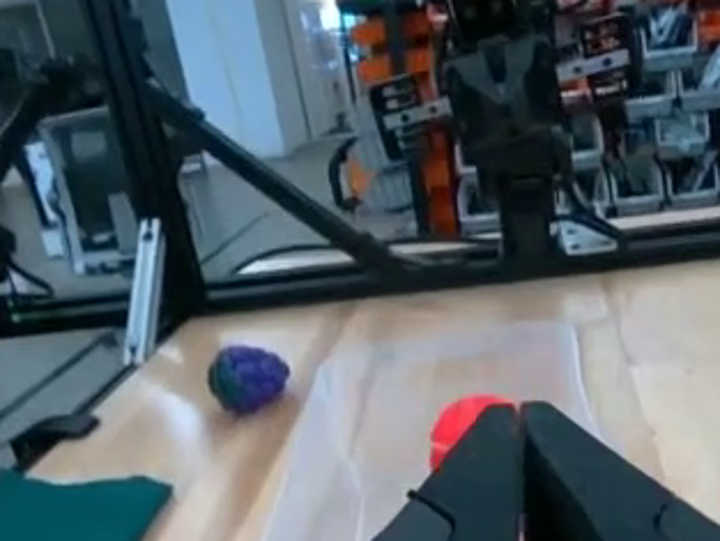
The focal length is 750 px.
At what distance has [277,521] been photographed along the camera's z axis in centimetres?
41.8

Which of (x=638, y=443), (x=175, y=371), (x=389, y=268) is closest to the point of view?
(x=638, y=443)

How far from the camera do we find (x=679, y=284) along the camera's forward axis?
62.9 cm

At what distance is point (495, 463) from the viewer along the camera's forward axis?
3.14 inches

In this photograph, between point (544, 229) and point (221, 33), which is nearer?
point (544, 229)

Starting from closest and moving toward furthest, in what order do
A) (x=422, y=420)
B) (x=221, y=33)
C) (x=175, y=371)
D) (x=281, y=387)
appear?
(x=422, y=420), (x=281, y=387), (x=175, y=371), (x=221, y=33)

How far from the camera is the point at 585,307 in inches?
24.42

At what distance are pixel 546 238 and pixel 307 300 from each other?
0.805 feet

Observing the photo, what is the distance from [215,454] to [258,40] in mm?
4763

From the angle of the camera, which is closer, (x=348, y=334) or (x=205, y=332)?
(x=348, y=334)

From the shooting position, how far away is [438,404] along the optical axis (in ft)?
1.676

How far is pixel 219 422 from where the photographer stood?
55.3 centimetres

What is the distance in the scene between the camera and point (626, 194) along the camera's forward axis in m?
2.177

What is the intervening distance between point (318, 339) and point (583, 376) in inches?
9.83

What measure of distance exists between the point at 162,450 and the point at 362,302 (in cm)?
26.9

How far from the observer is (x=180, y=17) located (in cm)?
500.2

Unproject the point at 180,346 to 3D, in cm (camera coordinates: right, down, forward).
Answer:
(-16.5, 7.2, 71.4)

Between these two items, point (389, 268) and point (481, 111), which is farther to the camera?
point (389, 268)

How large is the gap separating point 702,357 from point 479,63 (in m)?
0.258

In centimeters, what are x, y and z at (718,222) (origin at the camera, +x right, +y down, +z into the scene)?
(35.7, -4.9, 70.6)

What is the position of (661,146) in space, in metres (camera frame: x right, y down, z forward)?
(0.857, -0.354, 2.042)

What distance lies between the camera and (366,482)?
1.433ft

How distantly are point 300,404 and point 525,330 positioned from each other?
0.191 meters
